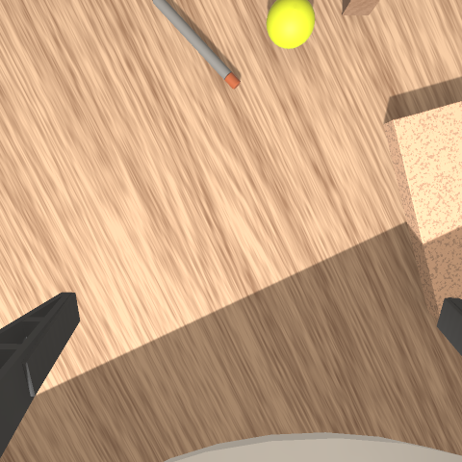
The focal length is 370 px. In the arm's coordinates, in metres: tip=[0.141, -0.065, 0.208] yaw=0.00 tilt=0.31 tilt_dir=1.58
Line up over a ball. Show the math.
Ball: at (290, 22)
Spot straight below the gripper: (235, 233)
Gap right in the image: about 0.043 m
Gap up in the image: about 0.183 m
Image right, in the arm's axes = (cos(yaw), sin(yaw)) = (cos(0.00), sin(0.00)) = (1.000, 0.000)
Image up, in the arm's axes = (-sin(yaw), cos(yaw)) = (0.000, 1.000)
Move = gap right * image right + gap up * image up = 0.043 * (1.000, 0.000) + 0.183 * (0.000, 1.000) = (0.043, 0.183) m
Goal = tip + move = (0.141, -0.065) + (0.043, 0.183) = (0.184, 0.118) m
Distance to move = sqrt(0.043^2 + 0.183^2) = 0.188 m
Lined up to begin with (within 0.02 m)? 0.188 >= 0.02, so no
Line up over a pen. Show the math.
Pen: at (197, 42)
Spot straight below the gripper: (235, 233)
Gap right in the image: about -0.037 m
Gap up in the image: about 0.179 m
Image right, in the arm's axes = (cos(yaw), sin(yaw)) = (cos(0.00), sin(0.00)) = (1.000, 0.000)
Image up, in the arm's axes = (-sin(yaw), cos(yaw)) = (0.000, 1.000)
Move = gap right * image right + gap up * image up = -0.037 * (1.000, 0.000) + 0.179 * (0.000, 1.000) = (-0.037, 0.179) m
Goal = tip + move = (0.141, -0.065) + (-0.037, 0.179) = (0.104, 0.114) m
Distance to move = sqrt((-0.037)^2 + 0.179^2) = 0.183 m
Lined up to begin with (within 0.02 m)? 0.183 >= 0.02, so no
